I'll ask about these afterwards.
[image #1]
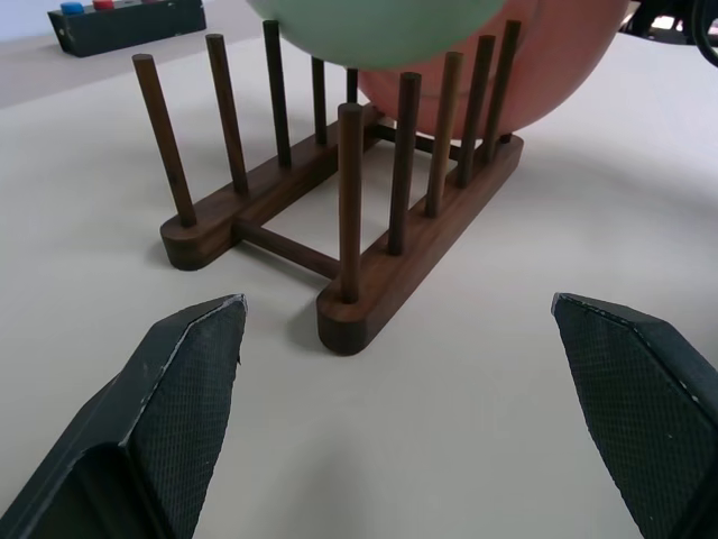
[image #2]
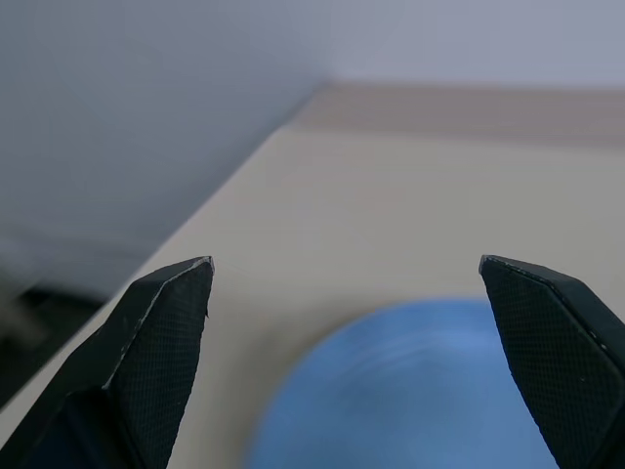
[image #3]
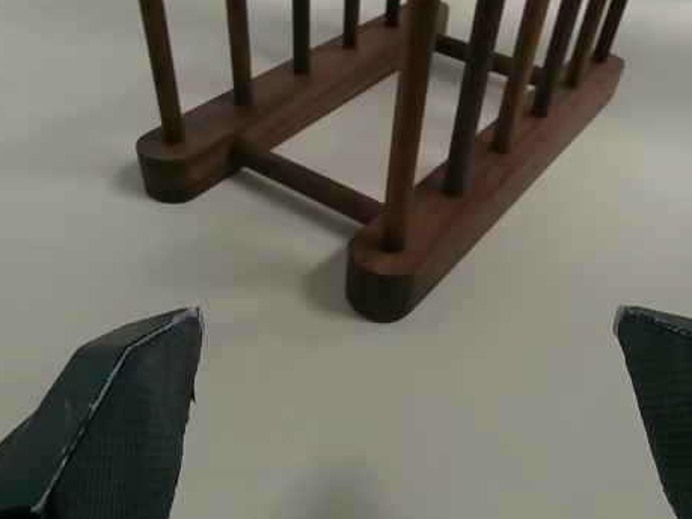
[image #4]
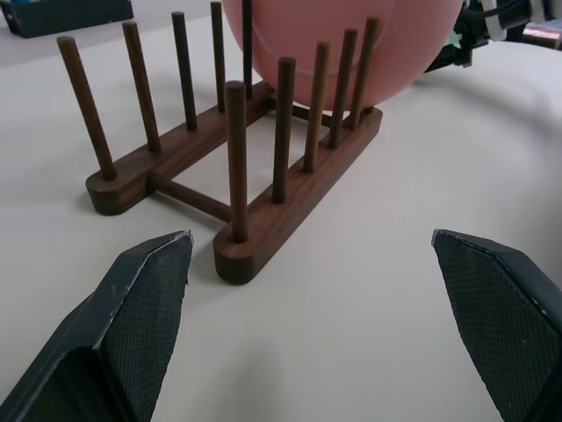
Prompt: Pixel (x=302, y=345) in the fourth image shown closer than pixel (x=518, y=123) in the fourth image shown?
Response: Yes.

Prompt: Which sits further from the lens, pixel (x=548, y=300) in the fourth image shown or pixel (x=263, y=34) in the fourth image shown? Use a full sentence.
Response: Of pixel (x=263, y=34) in the fourth image shown and pixel (x=548, y=300) in the fourth image shown, the one farther from the camera is pixel (x=263, y=34) in the fourth image shown.

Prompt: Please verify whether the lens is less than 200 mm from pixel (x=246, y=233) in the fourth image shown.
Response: Yes.

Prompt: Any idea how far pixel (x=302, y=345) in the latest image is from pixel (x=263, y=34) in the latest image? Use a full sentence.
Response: The actual distance between pixel (x=302, y=345) in the latest image and pixel (x=263, y=34) in the latest image is close to 238 mm.

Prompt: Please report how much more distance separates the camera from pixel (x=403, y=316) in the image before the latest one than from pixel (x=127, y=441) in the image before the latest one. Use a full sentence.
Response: Measured from the camera, pixel (x=403, y=316) in the image before the latest one sits behind pixel (x=127, y=441) in the image before the latest one by 111 mm.

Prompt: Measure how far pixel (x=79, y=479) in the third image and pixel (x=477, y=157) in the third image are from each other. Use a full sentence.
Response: A straight line from pixel (x=79, y=479) in the third image to pixel (x=477, y=157) in the third image would be 188 mm long.

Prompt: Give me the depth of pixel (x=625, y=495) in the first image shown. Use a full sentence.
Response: Pixel (x=625, y=495) in the first image shown is at a depth of 77 mm.

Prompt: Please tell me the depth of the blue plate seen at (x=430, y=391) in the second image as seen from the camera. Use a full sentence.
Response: The blue plate seen at (x=430, y=391) in the second image appears at a camera distance of 174 mm.

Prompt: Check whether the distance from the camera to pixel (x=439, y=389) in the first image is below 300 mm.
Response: Yes.

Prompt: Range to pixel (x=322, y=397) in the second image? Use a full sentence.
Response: From the lens, pixel (x=322, y=397) in the second image is about 170 mm away.

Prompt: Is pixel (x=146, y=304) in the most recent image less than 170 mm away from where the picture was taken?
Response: Yes.

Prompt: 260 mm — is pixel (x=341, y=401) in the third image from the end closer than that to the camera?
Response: Yes.

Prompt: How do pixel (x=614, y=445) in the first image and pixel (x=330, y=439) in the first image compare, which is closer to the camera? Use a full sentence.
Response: Checking pixel (x=614, y=445) in the first image against pixel (x=330, y=439) in the first image, the one with less depth is pixel (x=614, y=445) in the first image.

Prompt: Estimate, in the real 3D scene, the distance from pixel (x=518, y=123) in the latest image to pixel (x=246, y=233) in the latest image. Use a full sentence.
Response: As the crow flies, pixel (x=518, y=123) in the latest image to pixel (x=246, y=233) in the latest image is 321 mm.

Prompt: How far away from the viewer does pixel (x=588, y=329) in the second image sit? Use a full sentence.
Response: The z-distance from the camera to pixel (x=588, y=329) in the second image is 64 mm.

